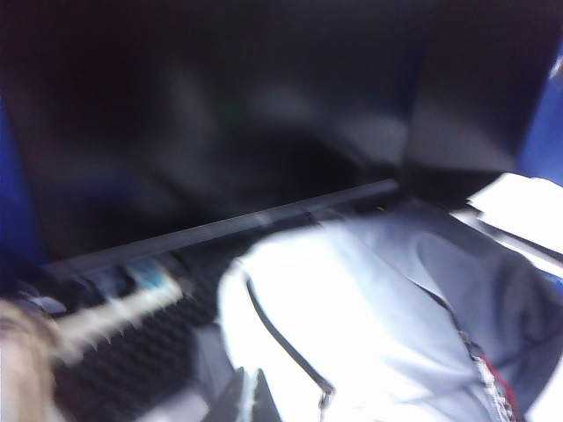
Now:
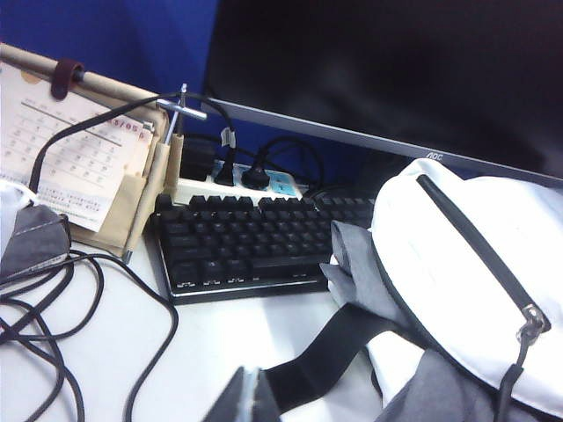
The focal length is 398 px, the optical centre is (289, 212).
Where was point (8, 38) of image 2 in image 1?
out of view
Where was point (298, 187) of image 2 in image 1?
[174, 277]
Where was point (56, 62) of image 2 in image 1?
out of view
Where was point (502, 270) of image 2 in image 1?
[305, 358]
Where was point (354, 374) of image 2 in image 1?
out of view
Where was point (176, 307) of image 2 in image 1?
out of view
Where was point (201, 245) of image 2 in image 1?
[104, 398]
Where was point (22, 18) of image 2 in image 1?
out of view
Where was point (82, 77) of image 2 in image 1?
out of view
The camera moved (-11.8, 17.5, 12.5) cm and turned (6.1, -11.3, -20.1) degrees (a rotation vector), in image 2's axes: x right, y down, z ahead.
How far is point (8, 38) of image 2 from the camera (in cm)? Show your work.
In image 1: out of view, so can't triangulate
Depth by eye ≈ 47.5 cm
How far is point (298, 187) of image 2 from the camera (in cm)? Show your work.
In image 1: (174, 277)
Lens distortion: small
Without the rotation = (174, 277) rotated by (-6.1, 11.3, 20.1) degrees = (231, 288)
Parallax in y = 288 - 187 = 101 px
Pixels from centre = 288 - 212 = 76 px
Depth = (focal length · move down - pixels from centre · move ahead) / parallax = (398 · 17.5 - 76 · 12.5) / 101 = (6965 - 950) / 101 = 6015 / 101 = 59.6 cm
